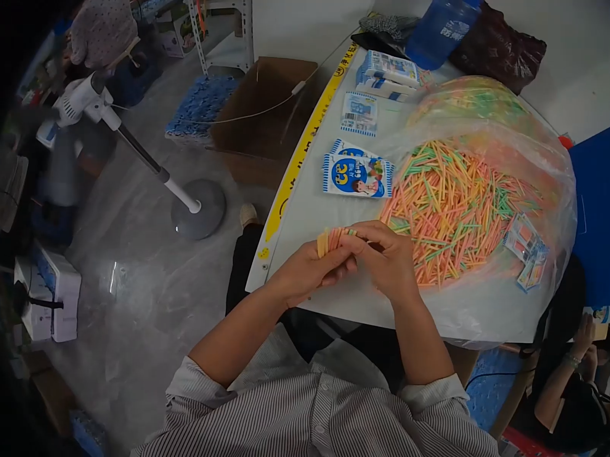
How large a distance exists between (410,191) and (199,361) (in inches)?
15.84

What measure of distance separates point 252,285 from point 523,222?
0.569 metres

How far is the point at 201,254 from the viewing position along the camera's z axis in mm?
954

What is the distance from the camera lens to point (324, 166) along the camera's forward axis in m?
0.345

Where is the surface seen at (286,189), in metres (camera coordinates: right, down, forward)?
(-0.028, -0.058, 0.345)

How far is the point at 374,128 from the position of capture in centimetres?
38.4

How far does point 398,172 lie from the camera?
346 mm

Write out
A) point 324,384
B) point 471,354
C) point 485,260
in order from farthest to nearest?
point 471,354, point 485,260, point 324,384

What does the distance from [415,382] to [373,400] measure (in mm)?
72

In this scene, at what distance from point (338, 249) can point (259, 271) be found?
11.5cm

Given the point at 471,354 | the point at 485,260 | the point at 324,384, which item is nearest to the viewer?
the point at 324,384

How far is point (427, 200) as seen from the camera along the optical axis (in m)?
0.347

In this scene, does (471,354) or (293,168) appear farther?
(471,354)

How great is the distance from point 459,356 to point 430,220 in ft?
2.105

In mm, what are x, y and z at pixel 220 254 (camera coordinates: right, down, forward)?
(-368, 108, 963)

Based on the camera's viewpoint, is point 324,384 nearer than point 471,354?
Yes

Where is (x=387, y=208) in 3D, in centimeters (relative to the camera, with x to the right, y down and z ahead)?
(12.5, -3.2, 34.1)

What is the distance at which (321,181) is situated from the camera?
345 mm

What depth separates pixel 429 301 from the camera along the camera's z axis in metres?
0.316

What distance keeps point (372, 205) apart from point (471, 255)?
19.9 cm

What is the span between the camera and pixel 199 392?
21.1 cm

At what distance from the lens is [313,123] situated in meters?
0.377
